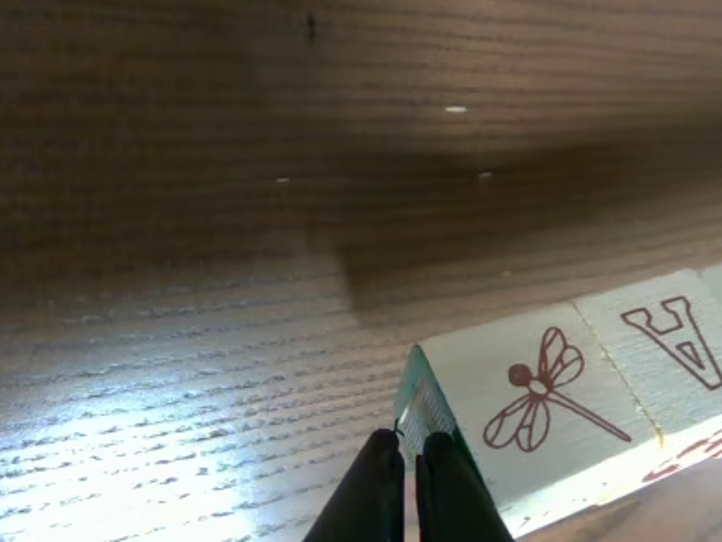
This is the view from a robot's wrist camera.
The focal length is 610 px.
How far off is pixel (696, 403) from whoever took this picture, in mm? ~96 mm
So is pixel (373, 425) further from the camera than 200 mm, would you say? No
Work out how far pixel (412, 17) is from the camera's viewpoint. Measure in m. ~0.130 m
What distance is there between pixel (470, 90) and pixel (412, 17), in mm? ~21 mm
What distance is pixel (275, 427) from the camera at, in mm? ~137 mm
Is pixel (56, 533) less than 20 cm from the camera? Yes
